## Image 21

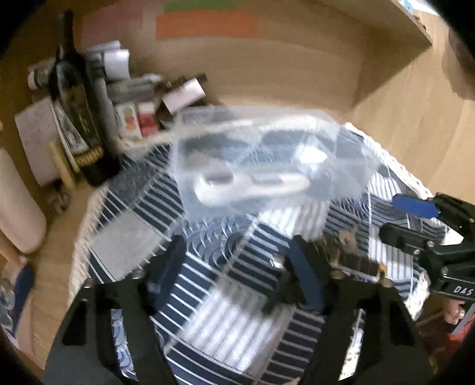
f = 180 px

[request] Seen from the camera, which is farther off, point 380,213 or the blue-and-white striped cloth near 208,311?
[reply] Point 380,213
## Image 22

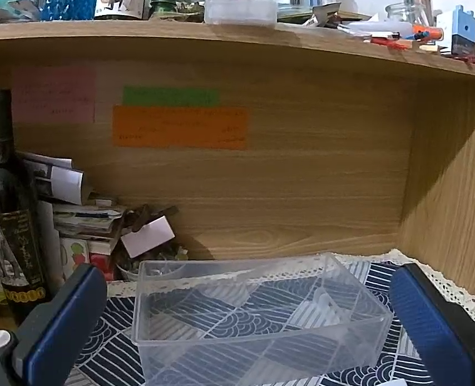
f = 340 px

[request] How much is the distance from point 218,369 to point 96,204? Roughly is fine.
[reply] Approximately 11 in
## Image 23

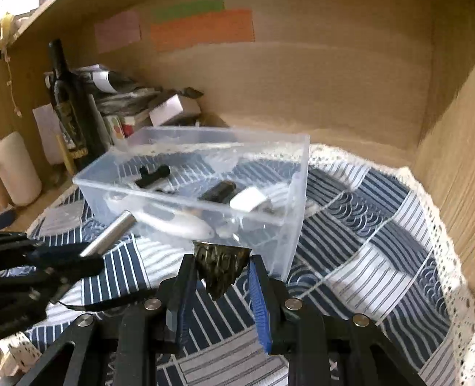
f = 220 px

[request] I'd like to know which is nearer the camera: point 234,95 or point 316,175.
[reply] Point 316,175
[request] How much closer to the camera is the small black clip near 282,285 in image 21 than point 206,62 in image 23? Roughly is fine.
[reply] 9 in
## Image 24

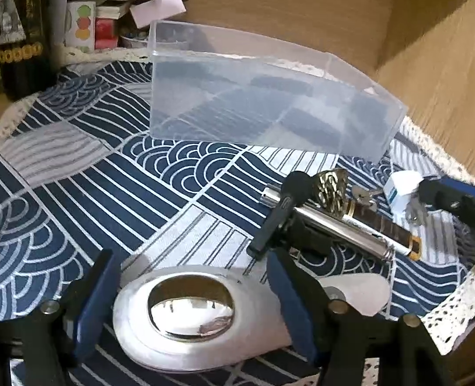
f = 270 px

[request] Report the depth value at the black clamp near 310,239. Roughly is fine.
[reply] Approximately 6 in
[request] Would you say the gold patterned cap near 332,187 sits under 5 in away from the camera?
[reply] Nope
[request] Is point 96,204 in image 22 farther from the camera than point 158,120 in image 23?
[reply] Yep
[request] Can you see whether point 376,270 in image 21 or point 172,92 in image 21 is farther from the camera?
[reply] Point 172,92 in image 21
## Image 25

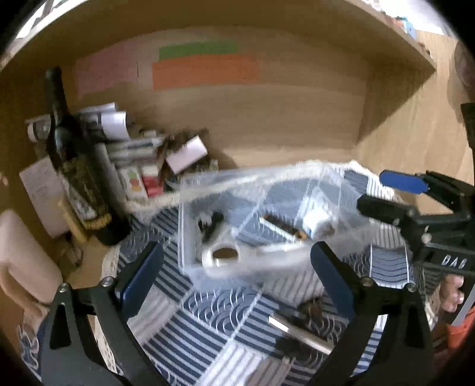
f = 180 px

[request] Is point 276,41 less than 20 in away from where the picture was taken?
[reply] Yep
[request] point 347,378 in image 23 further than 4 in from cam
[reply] Nope
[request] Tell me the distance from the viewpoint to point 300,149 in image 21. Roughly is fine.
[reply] Approximately 13 in
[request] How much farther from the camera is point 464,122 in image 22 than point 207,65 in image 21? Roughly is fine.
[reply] 5 in
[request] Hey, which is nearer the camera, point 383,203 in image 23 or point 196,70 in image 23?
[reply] Point 383,203 in image 23
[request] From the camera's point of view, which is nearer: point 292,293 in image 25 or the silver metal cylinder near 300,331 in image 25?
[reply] The silver metal cylinder near 300,331 in image 25
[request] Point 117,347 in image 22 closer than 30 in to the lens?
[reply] Yep
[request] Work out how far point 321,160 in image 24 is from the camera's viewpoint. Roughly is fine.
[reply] Approximately 10 in
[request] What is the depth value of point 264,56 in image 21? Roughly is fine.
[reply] Approximately 12 in
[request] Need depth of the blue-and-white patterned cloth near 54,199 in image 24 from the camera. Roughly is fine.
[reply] Approximately 5 in
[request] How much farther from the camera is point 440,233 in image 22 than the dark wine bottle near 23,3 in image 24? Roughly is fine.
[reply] 14 in
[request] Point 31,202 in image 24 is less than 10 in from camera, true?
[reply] Yep
